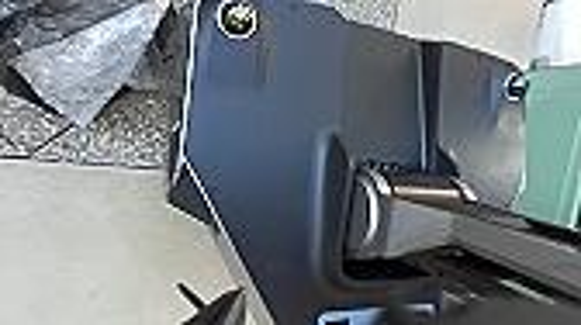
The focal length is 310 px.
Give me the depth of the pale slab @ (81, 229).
65.4 cm
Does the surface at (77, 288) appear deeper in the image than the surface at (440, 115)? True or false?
True
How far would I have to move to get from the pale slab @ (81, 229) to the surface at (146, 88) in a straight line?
32.6 cm
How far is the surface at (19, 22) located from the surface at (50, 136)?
26.9 cm
